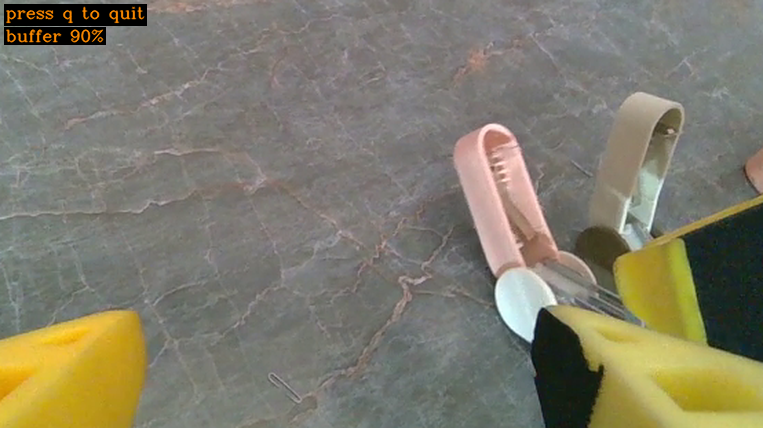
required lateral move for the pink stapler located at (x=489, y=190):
right
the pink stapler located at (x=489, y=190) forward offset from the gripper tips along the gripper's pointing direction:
3.8 inches
